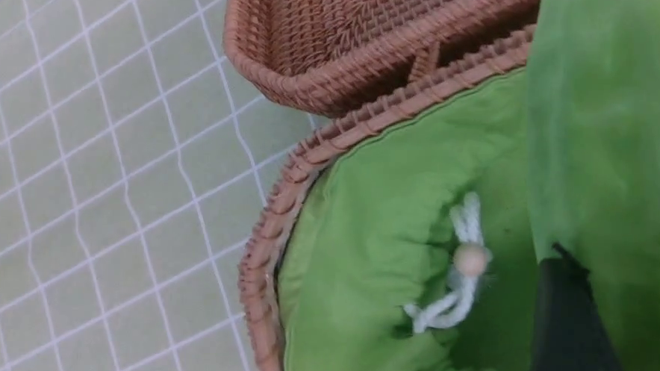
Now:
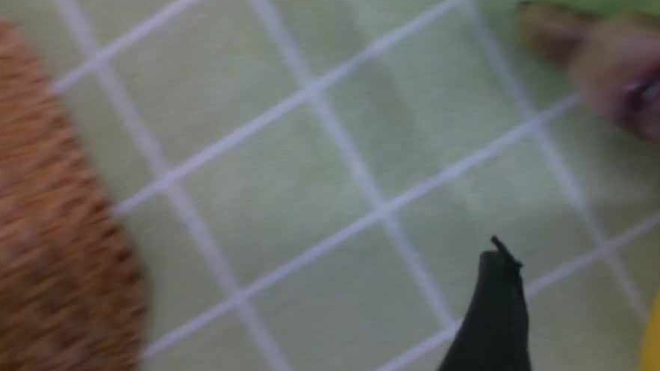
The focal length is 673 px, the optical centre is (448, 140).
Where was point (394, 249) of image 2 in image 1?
out of view
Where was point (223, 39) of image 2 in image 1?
out of view
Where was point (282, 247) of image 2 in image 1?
out of view
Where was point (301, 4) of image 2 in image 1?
out of view
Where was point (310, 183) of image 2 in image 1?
out of view
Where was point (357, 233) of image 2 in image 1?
out of view
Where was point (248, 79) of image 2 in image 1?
out of view
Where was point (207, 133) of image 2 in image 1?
out of view
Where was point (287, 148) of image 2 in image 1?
out of view
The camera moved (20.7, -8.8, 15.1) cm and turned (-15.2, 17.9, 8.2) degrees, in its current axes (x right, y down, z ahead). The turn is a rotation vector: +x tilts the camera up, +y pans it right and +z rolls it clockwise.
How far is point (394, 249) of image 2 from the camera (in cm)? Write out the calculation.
Same point in image 1: out of view, so can't triangulate
Estimated depth ≈ 17.5 cm
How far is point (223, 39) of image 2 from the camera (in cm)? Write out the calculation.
Same point in image 1: out of view, so can't triangulate
Estimated depth ≈ 17.3 cm
